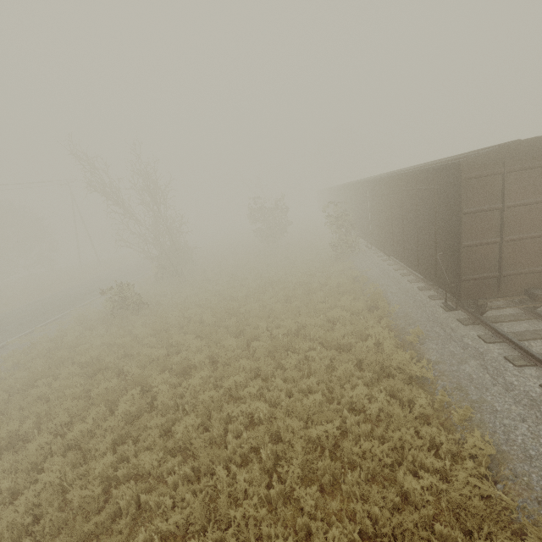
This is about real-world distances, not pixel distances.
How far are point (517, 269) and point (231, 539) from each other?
8764 millimetres

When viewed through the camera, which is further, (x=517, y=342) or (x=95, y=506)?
(x=517, y=342)

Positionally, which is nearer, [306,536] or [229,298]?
[306,536]

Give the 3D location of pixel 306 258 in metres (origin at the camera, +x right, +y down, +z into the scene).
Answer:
(2.88, -0.98, 21.67)

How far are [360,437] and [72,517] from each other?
601 centimetres

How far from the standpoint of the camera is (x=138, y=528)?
4.71 meters

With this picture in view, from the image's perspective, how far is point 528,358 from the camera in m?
6.41

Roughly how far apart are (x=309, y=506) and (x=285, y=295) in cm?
990

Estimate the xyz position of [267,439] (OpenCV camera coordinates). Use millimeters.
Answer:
(-84, 3722, 6000)

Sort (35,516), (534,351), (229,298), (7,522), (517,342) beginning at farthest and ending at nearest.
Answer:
(229,298) > (517,342) > (534,351) > (35,516) > (7,522)

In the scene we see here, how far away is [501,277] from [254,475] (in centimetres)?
761

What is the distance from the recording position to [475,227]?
22.8ft

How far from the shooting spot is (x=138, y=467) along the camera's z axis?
604 cm

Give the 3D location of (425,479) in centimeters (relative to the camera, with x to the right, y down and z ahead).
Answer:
(258, 348, 452)

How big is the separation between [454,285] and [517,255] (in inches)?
63.5

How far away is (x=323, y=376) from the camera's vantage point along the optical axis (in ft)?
25.5

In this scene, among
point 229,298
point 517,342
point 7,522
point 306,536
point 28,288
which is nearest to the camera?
point 306,536

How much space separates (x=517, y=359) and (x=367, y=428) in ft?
13.3

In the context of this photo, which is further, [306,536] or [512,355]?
[512,355]

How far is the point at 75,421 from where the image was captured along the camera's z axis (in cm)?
780

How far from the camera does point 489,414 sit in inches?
213

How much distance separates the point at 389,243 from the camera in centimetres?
1288

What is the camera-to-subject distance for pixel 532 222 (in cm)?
680
